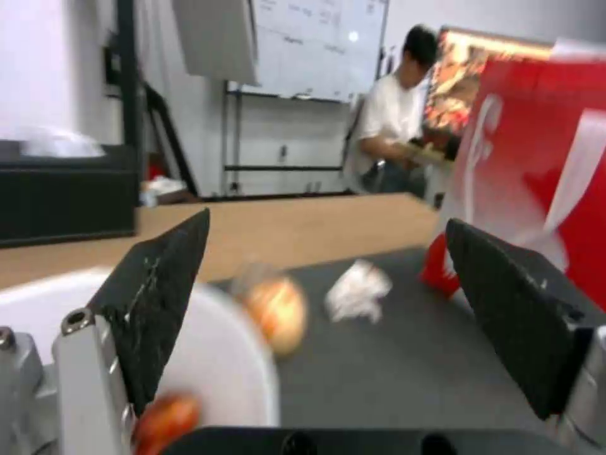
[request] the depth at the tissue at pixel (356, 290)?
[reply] roughly 42.2 centimetres
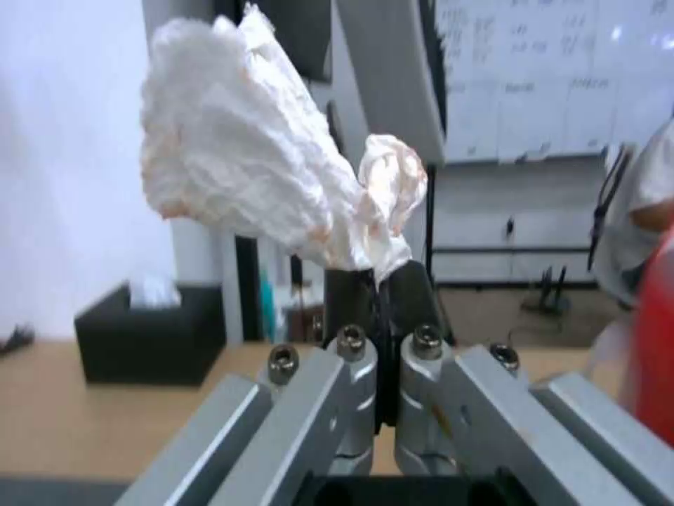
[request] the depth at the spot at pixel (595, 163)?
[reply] roughly 264.2 centimetres
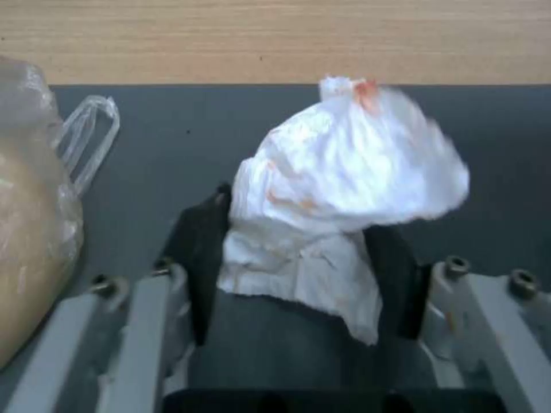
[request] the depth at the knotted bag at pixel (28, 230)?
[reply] roughly 9.3 centimetres
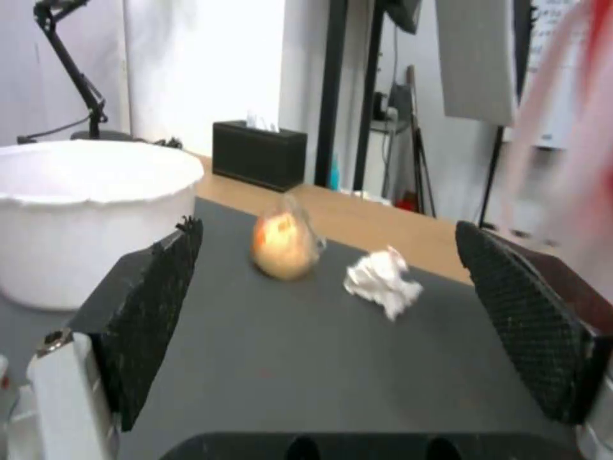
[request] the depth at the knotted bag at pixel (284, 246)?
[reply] roughly 38.5 centimetres
